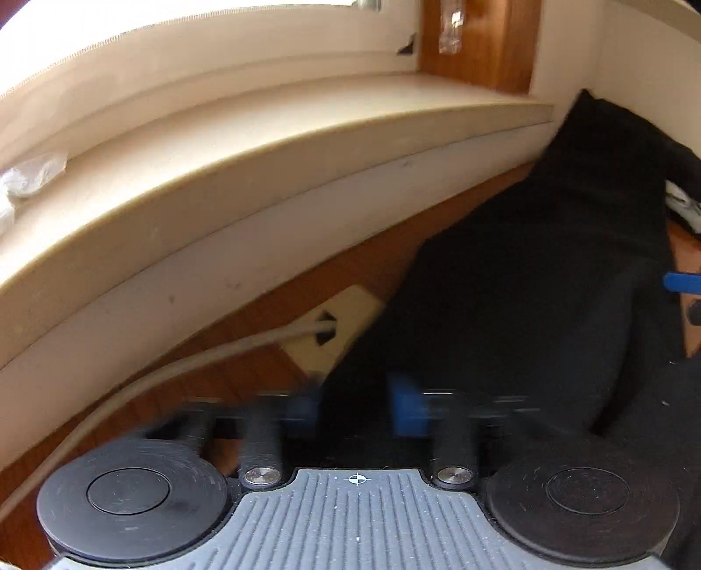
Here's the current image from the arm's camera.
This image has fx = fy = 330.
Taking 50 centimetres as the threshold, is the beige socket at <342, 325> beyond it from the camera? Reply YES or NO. NO
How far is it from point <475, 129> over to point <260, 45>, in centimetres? 18.3 centimetres
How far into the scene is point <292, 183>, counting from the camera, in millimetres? 136 millimetres
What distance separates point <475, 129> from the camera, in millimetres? 218 millimetres
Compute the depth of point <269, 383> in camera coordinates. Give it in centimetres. 17.1 centimetres
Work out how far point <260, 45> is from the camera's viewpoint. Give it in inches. 7.7 inches
